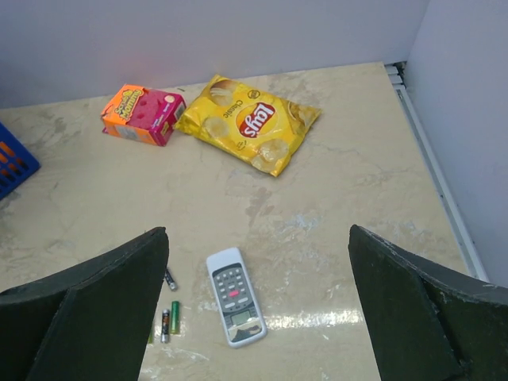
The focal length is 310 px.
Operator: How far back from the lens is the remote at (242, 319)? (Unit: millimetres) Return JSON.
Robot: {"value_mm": 418}
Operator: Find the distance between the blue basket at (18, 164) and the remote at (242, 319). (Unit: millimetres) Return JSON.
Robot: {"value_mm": 496}
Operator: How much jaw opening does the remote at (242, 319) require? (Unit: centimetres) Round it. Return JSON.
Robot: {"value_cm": 5}
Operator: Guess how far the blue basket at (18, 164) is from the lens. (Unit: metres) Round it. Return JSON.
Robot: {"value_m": 0.56}
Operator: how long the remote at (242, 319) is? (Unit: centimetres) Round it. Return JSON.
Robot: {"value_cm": 13}
